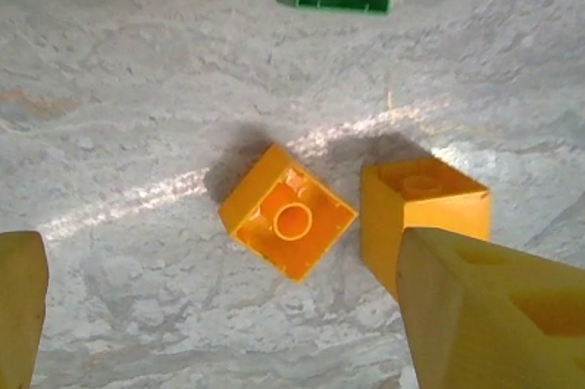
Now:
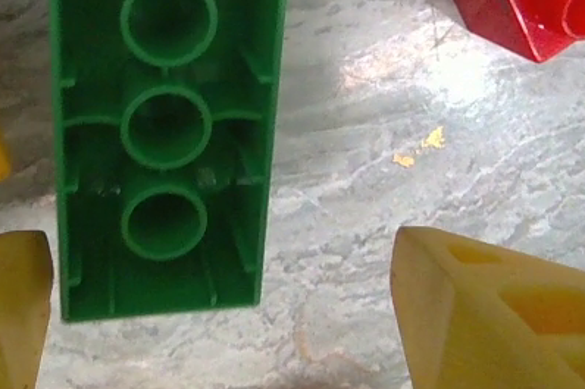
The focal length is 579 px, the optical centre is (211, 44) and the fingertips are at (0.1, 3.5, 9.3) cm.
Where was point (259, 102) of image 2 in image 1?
out of view
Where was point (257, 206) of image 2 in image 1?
out of view
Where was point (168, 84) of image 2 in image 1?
out of view
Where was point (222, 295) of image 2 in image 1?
[371, 5]
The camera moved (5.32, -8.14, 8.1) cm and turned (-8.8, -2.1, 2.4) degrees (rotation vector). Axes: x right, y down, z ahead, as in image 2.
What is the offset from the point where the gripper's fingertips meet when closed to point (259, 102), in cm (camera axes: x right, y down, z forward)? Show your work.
In image 1: out of view, so can't triangulate
Depth ≈ 8.7 cm
Right of the camera = (x − centre x) × depth ÷ focal length = (259 − 211) × 8.7 ÷ 579 = 0.7 cm
Down from the camera = (y − centre y) × depth ÷ focal length = (102 − 44) × 8.7 ÷ 579 = 0.9 cm
Offset = (right, down, depth) − fingertips = (0.7, 0.9, 8.7) − (0.1, 3.5, 9.3) = (0.6, -2.6, -0.6) cm
Would the fingertips close on that exact spot? no
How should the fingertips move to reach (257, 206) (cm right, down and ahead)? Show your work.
In image 1: out of view, so can't triangulate
Depth ≈ 8.9 cm
Right of the camera = (x − centre x) × depth ÷ focal length = (257 − 211) × 8.9 ÷ 579 = 0.7 cm
Down from the camera = (y − centre y) × depth ÷ focal length = (206 − 44) × 8.9 ÷ 579 = 2.5 cm
Offset = (right, down, depth) − fingertips = (0.7, 2.5, 8.9) − (0.1, 3.5, 9.3) = (0.6, -1.0, -0.4) cm
Would the fingertips close on that exact spot? maybe
